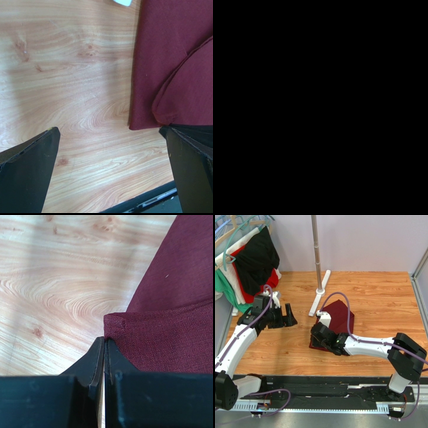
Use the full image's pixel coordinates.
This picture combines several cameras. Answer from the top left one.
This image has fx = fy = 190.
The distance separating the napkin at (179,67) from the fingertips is 25.2 centimeters.
